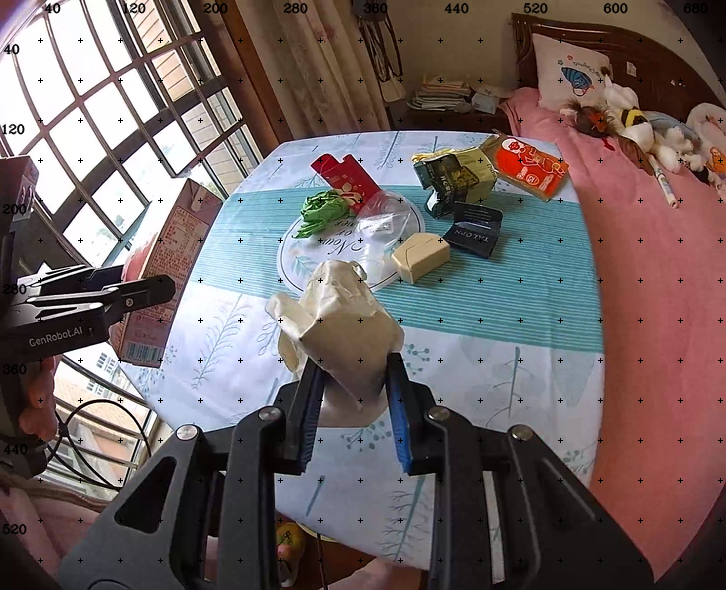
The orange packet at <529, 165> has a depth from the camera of 0.347 metres.
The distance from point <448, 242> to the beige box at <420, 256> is 0.055 metres.
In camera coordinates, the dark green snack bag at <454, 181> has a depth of 0.308 metres.
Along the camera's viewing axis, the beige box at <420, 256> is 0.287 metres out.
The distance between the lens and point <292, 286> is 0.348 metres.
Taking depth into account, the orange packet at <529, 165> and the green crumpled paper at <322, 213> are 0.331 metres apart.
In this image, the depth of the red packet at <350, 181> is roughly 0.347 metres.
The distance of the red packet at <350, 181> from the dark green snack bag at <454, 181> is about 0.133 metres.
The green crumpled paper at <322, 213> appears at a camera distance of 0.376 metres.
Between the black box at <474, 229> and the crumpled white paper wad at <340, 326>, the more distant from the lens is the black box.
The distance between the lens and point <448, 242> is 0.315 metres.
